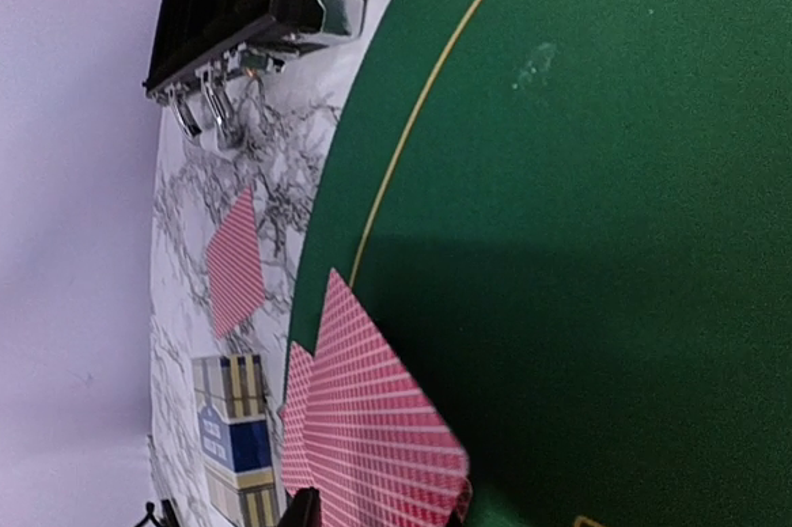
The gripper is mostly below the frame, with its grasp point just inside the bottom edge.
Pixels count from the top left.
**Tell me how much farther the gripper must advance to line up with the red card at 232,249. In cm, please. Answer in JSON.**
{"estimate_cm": 16.9}

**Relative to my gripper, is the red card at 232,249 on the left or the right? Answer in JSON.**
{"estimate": "left"}

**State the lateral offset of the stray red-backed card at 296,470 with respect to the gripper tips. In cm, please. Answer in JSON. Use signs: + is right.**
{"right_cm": -2.3}

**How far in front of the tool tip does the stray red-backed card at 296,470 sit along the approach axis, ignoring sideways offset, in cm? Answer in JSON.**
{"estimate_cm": 4.2}

